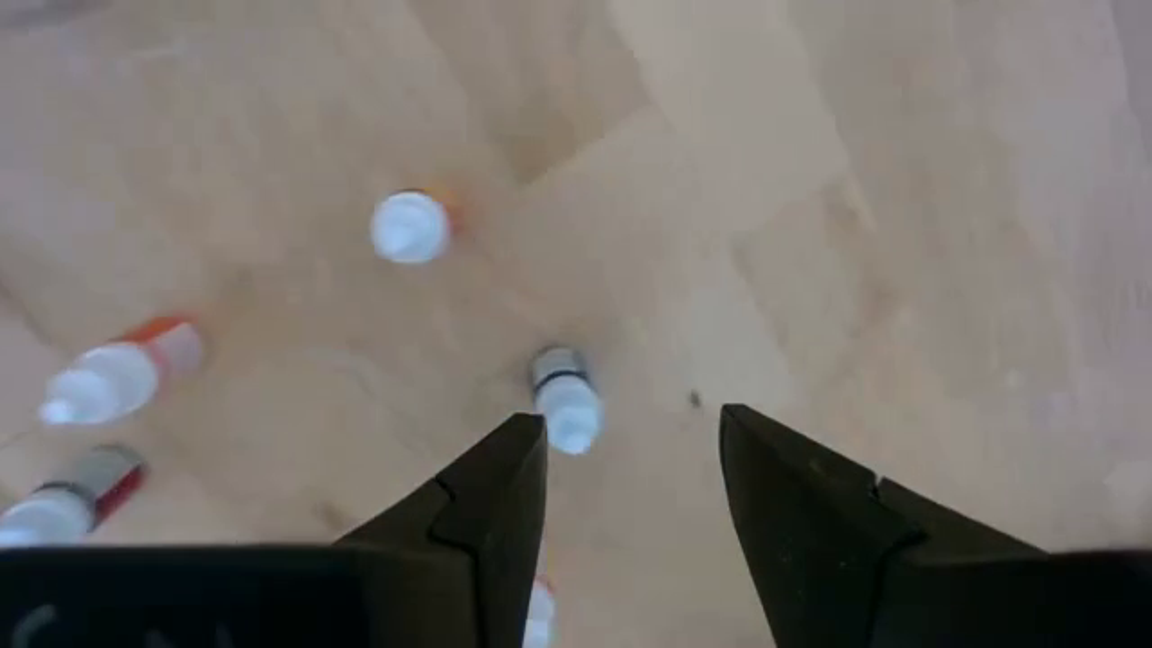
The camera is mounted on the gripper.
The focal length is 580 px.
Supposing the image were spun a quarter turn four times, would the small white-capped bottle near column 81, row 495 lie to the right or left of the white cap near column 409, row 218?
left
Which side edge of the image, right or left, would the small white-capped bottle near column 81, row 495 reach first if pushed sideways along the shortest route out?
left
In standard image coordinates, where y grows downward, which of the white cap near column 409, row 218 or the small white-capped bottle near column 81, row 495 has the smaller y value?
the white cap
